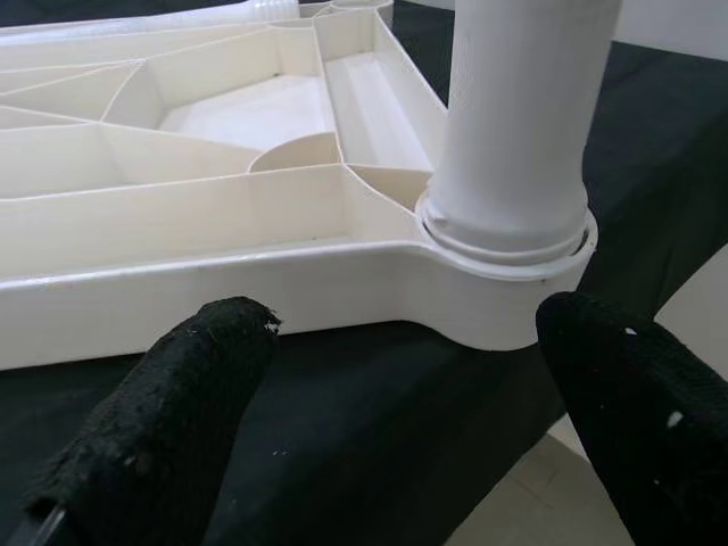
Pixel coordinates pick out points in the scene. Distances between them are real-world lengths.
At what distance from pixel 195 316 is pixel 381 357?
0.07 meters

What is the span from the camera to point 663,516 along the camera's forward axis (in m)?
0.06

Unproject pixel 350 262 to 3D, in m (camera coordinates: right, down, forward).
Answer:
(-0.004, -0.003, 0.119)

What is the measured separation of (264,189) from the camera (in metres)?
0.14

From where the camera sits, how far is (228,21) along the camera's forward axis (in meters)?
0.29

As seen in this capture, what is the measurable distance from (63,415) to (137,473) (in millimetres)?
90

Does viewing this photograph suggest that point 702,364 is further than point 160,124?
No

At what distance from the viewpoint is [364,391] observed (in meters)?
0.13

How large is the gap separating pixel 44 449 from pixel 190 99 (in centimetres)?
20.5

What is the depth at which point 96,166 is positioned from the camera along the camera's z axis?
179 millimetres

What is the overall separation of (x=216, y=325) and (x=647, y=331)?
0.239ft

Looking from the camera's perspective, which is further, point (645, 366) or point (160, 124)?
point (160, 124)

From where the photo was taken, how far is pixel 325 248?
11.5cm

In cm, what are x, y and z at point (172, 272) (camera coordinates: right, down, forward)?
(-4.5, 0.0, 10.8)

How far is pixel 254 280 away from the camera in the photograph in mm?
116

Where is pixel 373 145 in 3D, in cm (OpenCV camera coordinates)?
(0.3, -6.0, 21.7)

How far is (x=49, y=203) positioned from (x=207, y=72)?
0.511 feet

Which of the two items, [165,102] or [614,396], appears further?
[165,102]

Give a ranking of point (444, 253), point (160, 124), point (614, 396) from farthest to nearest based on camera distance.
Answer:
point (160, 124) > point (444, 253) > point (614, 396)

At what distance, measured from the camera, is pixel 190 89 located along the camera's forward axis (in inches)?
10.20

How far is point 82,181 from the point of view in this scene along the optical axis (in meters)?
0.18

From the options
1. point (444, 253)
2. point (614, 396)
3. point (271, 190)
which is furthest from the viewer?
point (271, 190)

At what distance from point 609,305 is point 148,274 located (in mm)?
100
